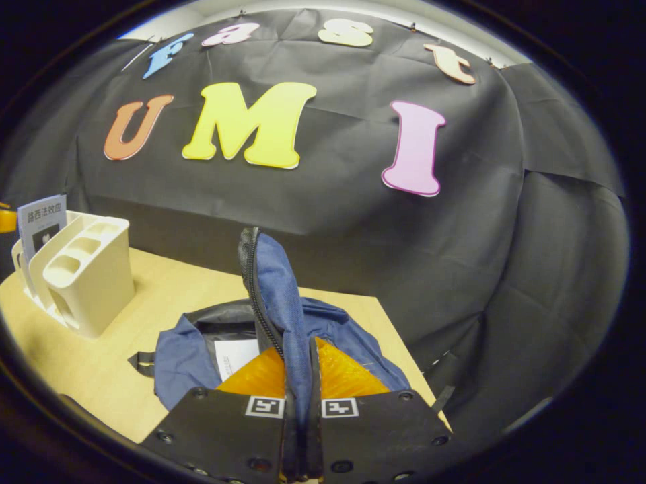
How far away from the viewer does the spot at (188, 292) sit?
Around 45 cm
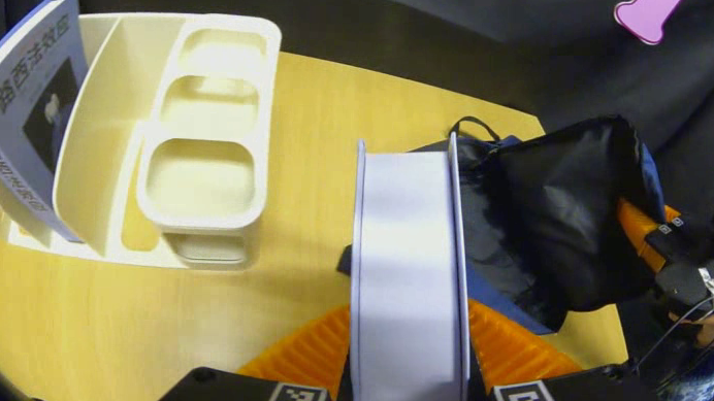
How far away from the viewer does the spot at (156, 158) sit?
Around 23 cm
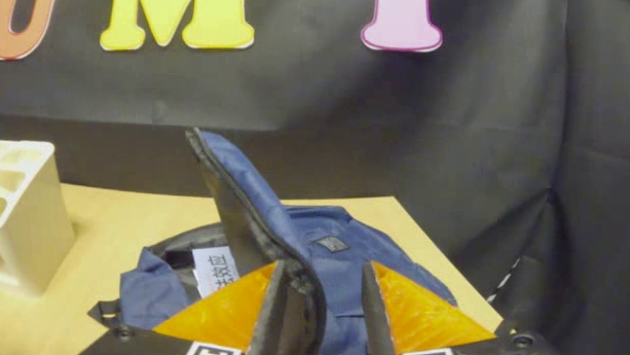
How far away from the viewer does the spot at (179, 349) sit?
Around 7 cm
